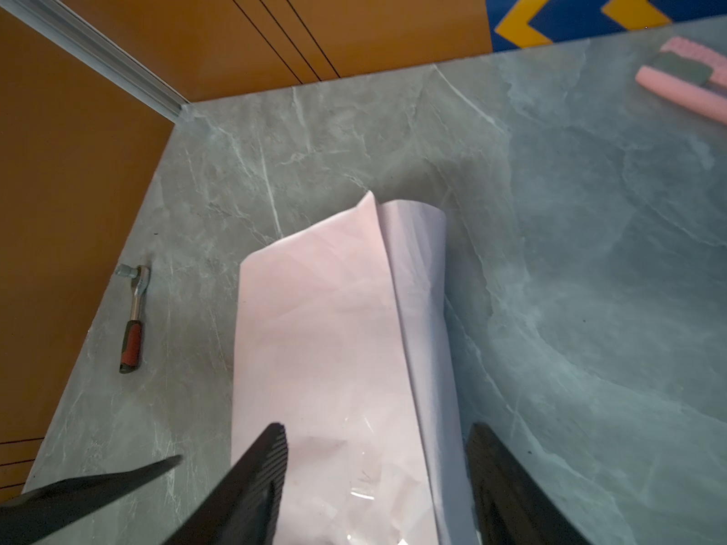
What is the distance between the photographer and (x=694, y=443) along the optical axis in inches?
6.20

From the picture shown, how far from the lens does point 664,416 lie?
16.5cm

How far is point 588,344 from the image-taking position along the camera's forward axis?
19.0 centimetres

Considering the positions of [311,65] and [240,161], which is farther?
[240,161]

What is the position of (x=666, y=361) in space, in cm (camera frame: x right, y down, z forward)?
(17.4, 4.8, 17.0)

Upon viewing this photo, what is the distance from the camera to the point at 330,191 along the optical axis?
338mm

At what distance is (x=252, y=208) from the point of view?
401mm

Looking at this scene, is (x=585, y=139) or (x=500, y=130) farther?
(x=500, y=130)

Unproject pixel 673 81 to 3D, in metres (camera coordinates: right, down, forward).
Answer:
(0.203, -0.117, 0.188)

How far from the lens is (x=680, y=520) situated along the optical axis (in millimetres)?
154

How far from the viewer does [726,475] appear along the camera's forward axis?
14.9 centimetres

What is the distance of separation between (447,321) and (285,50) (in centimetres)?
38.7

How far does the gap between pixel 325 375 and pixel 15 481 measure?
2.388 ft

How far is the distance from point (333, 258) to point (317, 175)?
0.176m

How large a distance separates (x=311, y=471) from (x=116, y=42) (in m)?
0.682

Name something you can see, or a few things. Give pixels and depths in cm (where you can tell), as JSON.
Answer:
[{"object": "paper", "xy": [326, 329], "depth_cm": 19.6}, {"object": "clear tape strip", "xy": [365, 490]}, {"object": "ratchet wrench", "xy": [133, 321], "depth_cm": 45.0}]

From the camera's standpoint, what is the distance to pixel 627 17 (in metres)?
0.229

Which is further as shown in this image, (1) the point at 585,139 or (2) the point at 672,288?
(1) the point at 585,139
